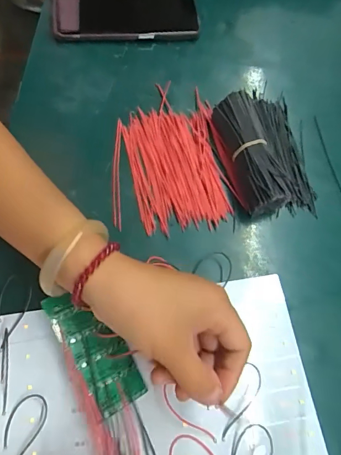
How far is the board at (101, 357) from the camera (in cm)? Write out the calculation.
Opposite edges: (48, 296), (114, 414)
Real size ≈ 10.5 cm
Size in pixels = √((114 − 48)² + (414 − 296)²) = 135 px
Focal length ≈ 380 px
Distance = focal length × real size / size in pixels = 380 × 10.5 / 135 = 29.6 cm
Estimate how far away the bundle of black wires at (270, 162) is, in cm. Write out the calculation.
Opposite edges: (237, 90), (277, 212)
Real size ≈ 12.4 cm
Size in pixels = √((277 − 237)² + (212 − 90)²) = 128 px
Distance = focal length × real size / size in pixels = 380 × 12.4 / 128 = 36.8 cm
